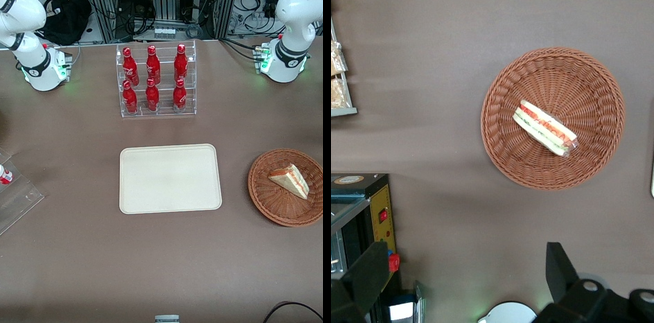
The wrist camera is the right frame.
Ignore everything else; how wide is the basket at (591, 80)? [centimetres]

29.2 centimetres

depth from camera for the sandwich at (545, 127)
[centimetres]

52.0 centimetres

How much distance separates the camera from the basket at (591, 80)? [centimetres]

55.3 centimetres

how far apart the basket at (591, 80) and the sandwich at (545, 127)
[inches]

5.9 inches

